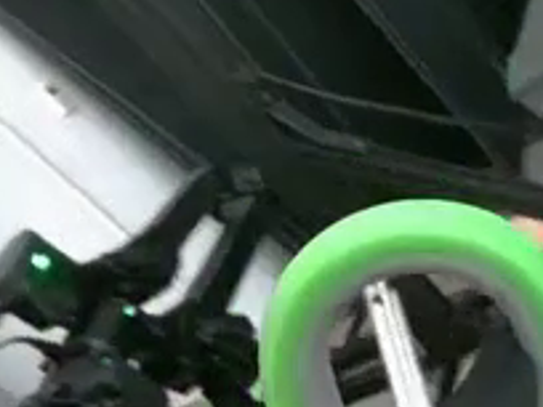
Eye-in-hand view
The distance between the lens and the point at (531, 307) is 96 millimetres.
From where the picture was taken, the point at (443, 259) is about 99 millimetres away.
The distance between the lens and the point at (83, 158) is 3498 millimetres.
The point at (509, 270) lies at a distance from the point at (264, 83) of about 573 millimetres.
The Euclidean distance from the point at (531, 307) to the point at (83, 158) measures 3476 millimetres.
